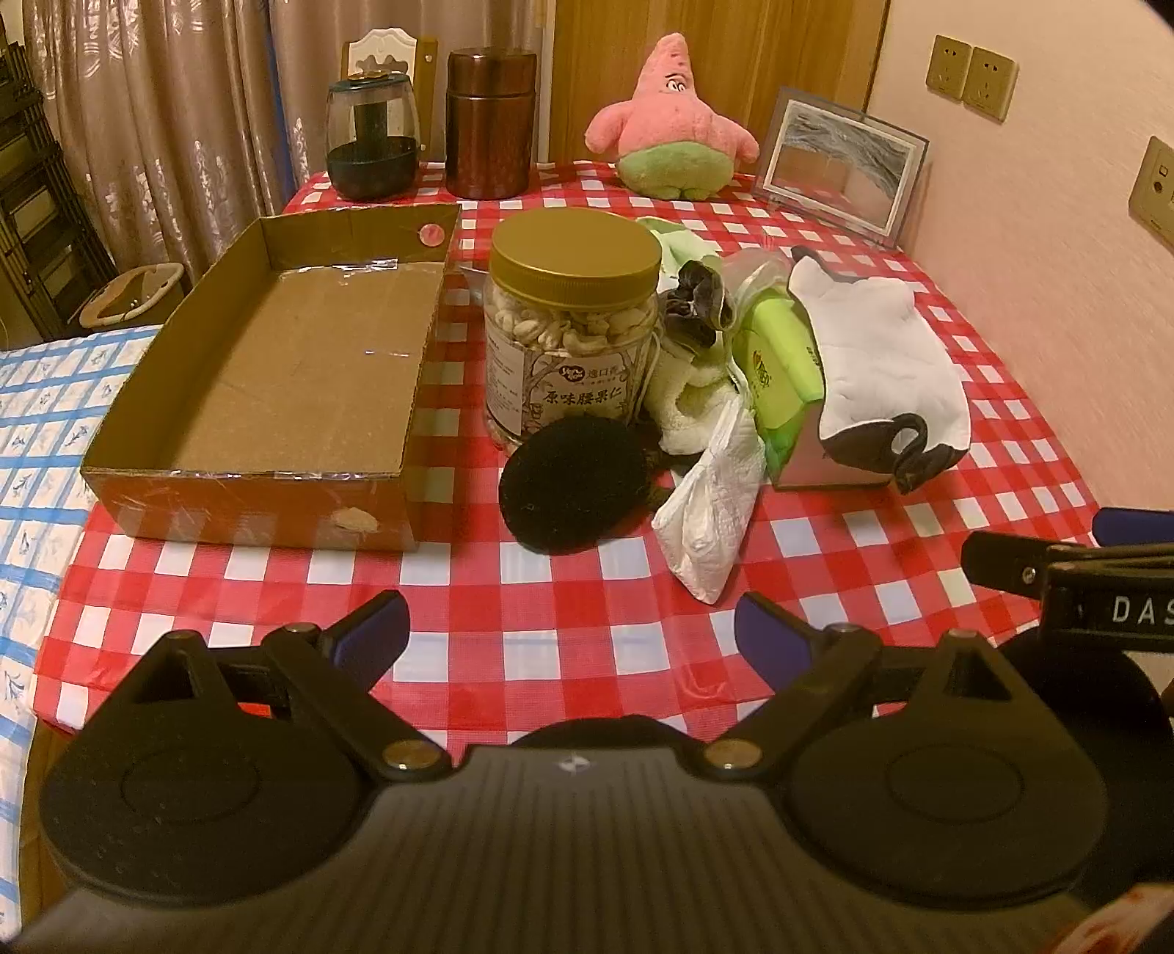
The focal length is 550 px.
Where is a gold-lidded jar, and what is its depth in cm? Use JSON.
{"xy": [572, 276], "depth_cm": 24.7}
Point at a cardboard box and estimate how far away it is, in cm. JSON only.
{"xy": [263, 422], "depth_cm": 34.4}
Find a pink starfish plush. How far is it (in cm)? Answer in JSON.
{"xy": [674, 147], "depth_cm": 57.8}
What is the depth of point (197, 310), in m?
0.35
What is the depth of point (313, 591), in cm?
26.8
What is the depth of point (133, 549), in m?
0.27
